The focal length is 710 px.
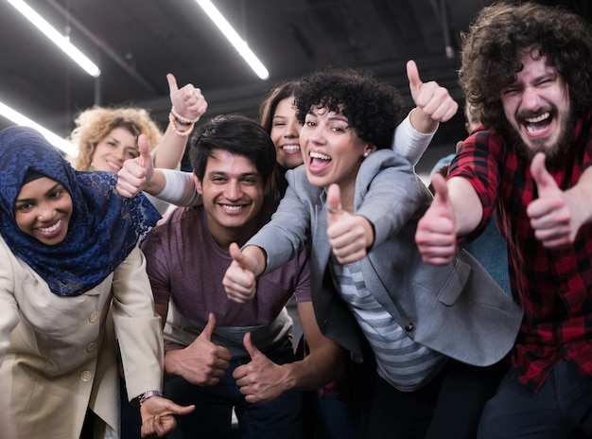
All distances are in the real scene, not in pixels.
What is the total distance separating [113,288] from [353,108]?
3.22ft

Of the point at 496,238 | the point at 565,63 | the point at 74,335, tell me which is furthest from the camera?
the point at 496,238

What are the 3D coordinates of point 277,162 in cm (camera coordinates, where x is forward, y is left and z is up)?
(276, 7, 22)

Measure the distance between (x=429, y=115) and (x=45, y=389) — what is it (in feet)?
4.75

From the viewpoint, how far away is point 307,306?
248cm

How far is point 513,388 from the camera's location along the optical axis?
1958 mm

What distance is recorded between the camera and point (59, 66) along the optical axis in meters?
8.98

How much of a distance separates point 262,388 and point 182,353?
12.3 inches

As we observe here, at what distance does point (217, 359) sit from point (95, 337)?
40cm

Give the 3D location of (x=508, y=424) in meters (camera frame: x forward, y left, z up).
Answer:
(1.88, -0.56, -0.54)

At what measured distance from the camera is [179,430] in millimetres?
2566

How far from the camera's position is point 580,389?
1.81 m

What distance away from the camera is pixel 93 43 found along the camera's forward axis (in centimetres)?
855

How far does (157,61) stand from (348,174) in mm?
7413

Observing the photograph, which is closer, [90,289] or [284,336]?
[90,289]

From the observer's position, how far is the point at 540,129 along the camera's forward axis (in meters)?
1.86

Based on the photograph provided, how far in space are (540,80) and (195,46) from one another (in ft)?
23.7

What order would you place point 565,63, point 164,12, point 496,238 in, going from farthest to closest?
point 164,12, point 496,238, point 565,63

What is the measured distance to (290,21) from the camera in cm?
808

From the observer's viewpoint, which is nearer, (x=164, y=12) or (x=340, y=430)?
(x=340, y=430)

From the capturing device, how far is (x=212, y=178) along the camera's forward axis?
2.50 m

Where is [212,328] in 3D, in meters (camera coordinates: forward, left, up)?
(2.36, 0.28, -0.36)

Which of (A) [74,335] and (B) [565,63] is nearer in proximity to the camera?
(B) [565,63]
